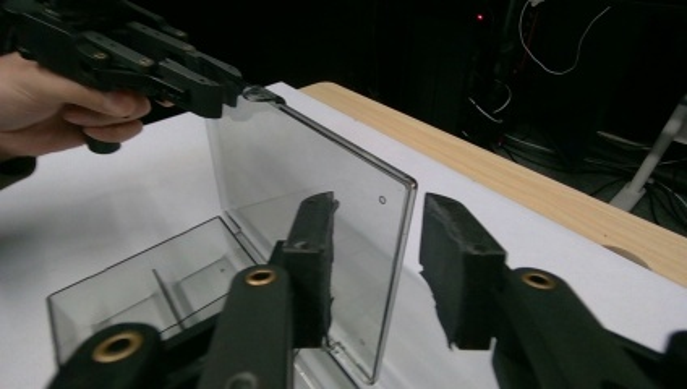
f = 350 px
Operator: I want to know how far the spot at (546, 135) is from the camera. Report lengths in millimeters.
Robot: 1552
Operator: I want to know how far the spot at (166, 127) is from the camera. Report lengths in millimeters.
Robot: 521
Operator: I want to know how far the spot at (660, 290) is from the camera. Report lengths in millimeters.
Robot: 271
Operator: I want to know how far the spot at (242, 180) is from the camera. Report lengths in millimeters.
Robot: 256
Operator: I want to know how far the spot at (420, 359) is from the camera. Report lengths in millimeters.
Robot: 237
